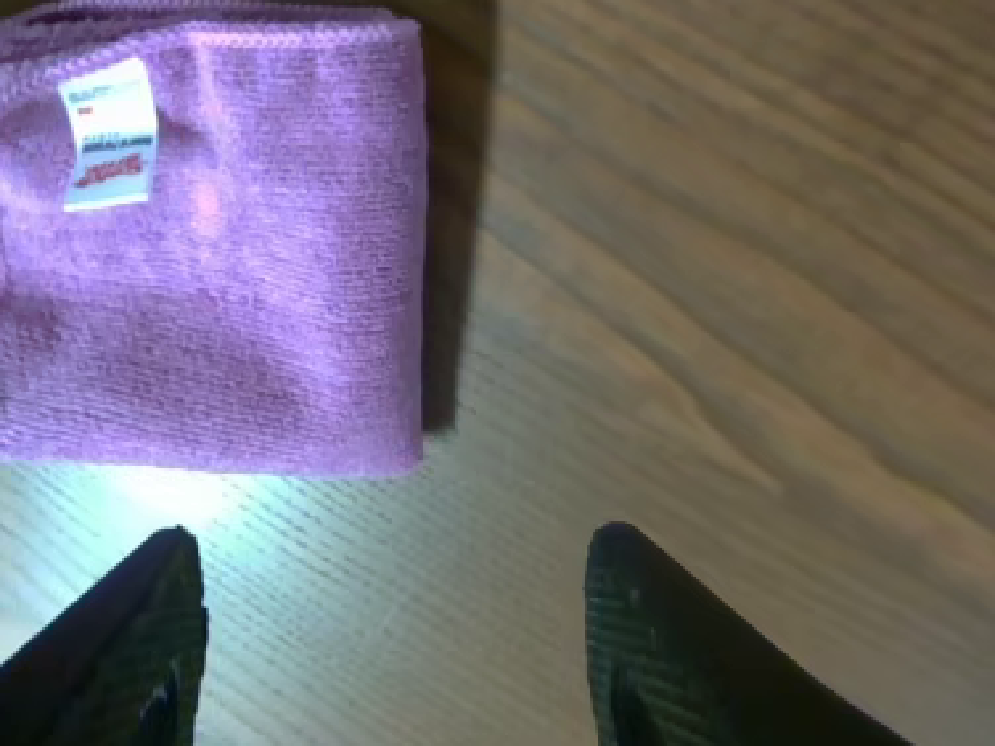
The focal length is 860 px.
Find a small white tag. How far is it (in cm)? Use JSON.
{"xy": [107, 96], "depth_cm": 20.2}
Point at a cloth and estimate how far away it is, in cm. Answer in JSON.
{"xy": [183, 329], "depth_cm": 23.0}
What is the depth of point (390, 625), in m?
0.265
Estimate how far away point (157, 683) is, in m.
0.079
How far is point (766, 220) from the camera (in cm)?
21.0
